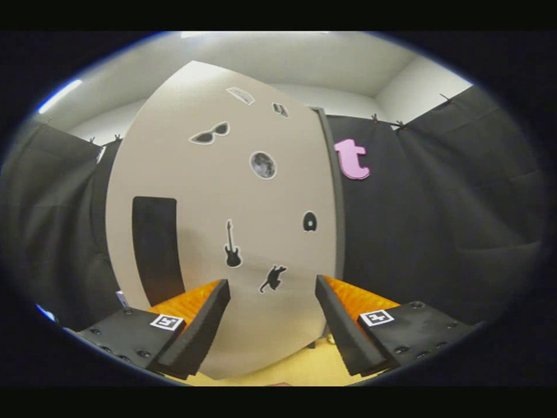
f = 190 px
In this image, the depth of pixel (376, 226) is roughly 90.9 cm.
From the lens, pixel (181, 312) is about 8.8 cm away.
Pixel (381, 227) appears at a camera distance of 90.6 cm.
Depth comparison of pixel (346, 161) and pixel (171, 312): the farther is pixel (346, 161).
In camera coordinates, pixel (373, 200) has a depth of 93.5 cm.
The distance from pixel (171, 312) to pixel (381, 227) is 102.6 cm.
